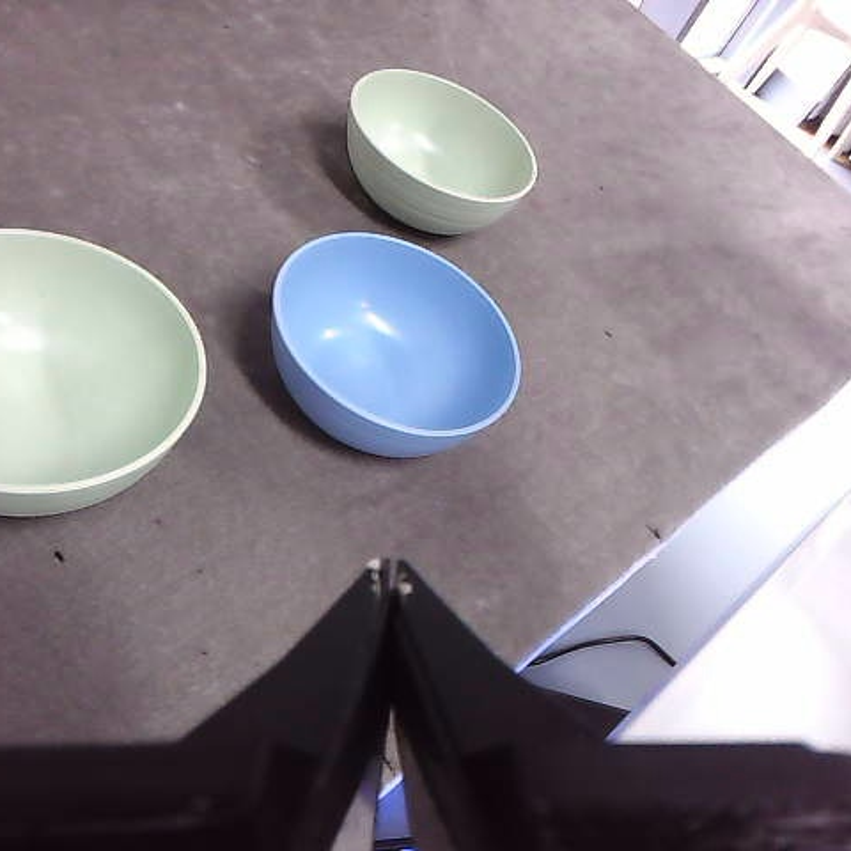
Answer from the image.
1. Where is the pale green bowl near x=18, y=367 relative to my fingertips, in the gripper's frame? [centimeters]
In the end effector's frame, the offset from the fingertips to the pale green bowl near x=18, y=367 is 17.3 cm to the left, 3.5 cm down and 24.9 cm forward.
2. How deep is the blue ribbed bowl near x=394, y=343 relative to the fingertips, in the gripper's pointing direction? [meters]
Close to 0.351 m.
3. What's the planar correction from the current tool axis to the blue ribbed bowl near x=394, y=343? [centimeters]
Move the gripper 0.3 cm to the right and 4.9 cm down.
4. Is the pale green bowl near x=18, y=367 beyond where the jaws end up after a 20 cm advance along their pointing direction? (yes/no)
Yes.
